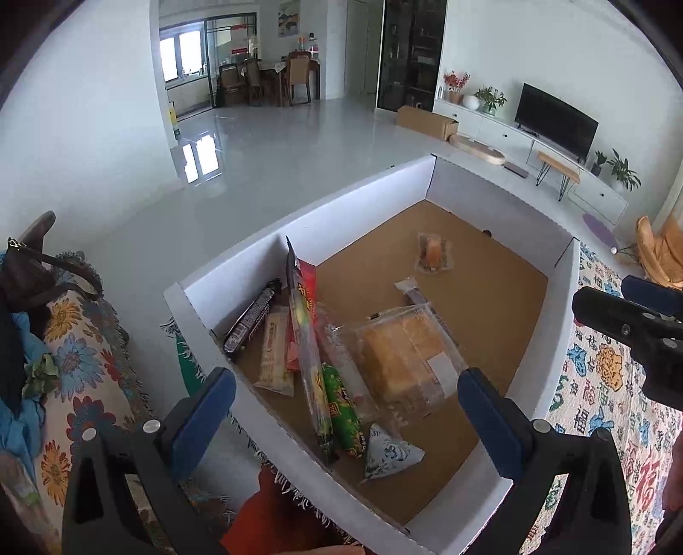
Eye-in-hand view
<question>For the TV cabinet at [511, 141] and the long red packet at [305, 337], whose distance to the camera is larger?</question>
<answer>TV cabinet</answer>
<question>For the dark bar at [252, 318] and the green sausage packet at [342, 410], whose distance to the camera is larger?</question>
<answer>dark bar</answer>
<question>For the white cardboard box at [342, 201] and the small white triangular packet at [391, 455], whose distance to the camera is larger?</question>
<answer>white cardboard box</answer>
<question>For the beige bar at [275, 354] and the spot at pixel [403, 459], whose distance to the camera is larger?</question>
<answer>beige bar at [275, 354]</answer>
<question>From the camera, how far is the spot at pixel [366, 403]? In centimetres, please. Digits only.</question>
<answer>24</answer>
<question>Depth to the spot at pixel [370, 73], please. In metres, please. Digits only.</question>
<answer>3.00</answer>
